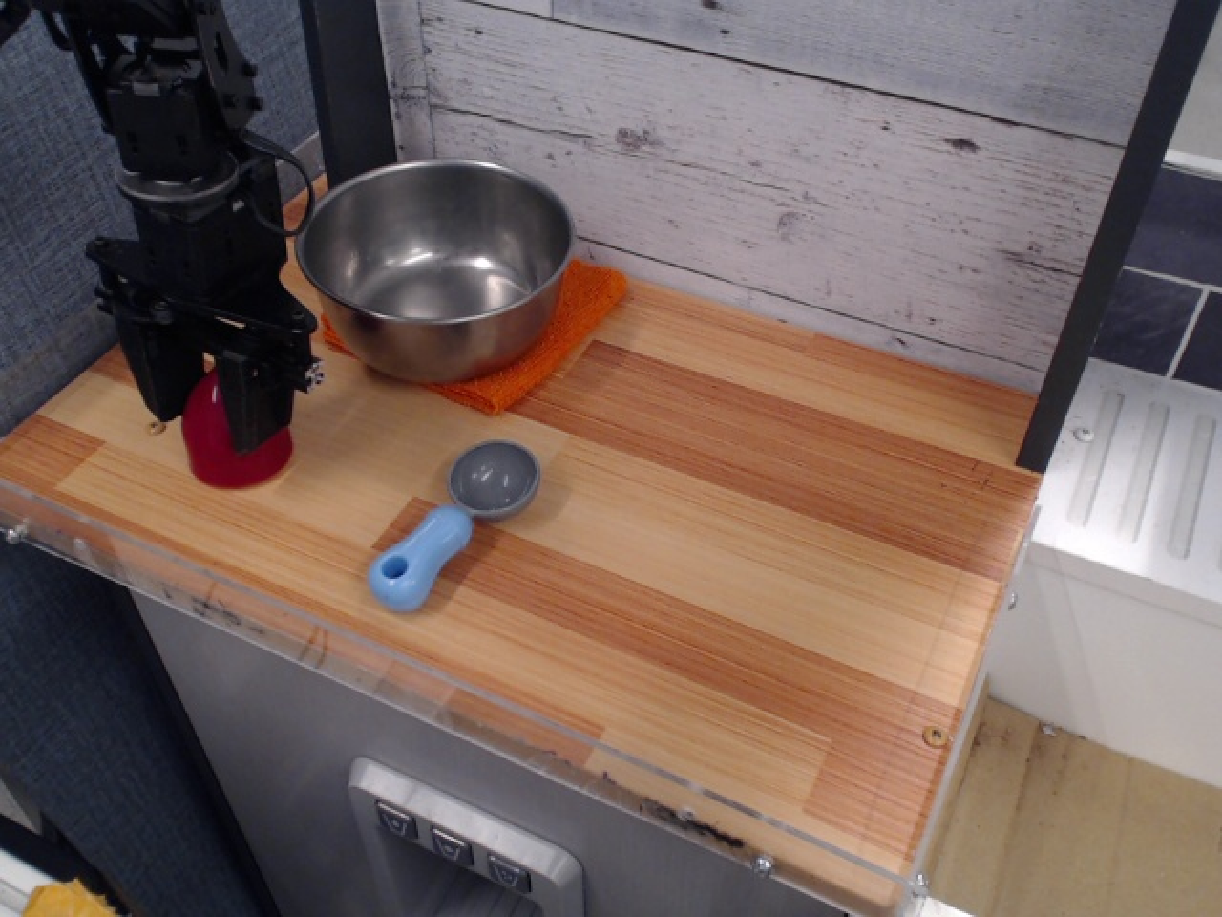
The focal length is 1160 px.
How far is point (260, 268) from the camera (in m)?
0.436
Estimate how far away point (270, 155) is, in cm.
42.2
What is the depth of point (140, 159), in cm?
38.5
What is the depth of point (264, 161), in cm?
41.7
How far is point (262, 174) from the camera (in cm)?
41.9
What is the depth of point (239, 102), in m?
0.394
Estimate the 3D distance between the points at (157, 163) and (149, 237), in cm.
3.2
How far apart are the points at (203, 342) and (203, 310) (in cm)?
2.4
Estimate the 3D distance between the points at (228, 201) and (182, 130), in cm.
3.4
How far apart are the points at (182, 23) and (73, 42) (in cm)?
3.8
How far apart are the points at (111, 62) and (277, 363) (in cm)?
11.3
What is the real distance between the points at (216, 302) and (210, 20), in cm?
10.0
